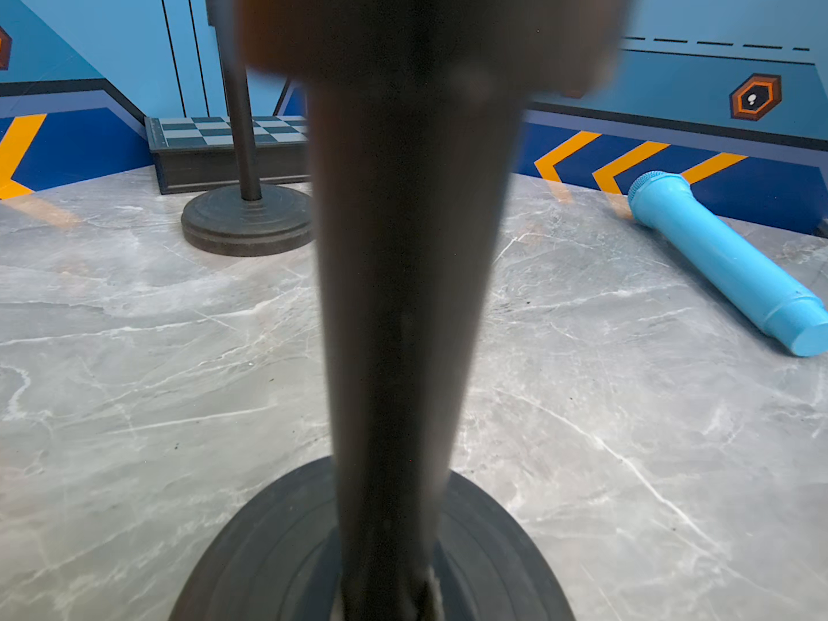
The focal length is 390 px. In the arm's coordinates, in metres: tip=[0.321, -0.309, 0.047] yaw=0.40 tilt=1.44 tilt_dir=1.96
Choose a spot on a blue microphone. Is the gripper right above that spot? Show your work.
Blue microphone: pixel (727, 258)
Spot straight below the gripper: (375, 618)
Offset right in the image ≈ 0.255 m
Offset up in the image ≈ 0.210 m
Image right, in the arm's axes = (cos(yaw), sin(yaw)) = (cos(0.40), sin(0.40)) = (0.921, 0.389)
Image up, in the arm's axes = (-sin(yaw), cos(yaw)) = (-0.389, 0.921)
Move = offset right · image right + offset up · image up = 0.255 · (0.921, 0.389) + 0.210 · (-0.389, 0.921) = (0.153, 0.293) m
Target = tip + move = (0.321, -0.309) + (0.153, 0.293) = (0.474, -0.016) m
Length of the move = √(0.153² + 0.293²) = 0.331 m
Lined up (within 0.02 m)? 0.331 ≥ 0.02, so no
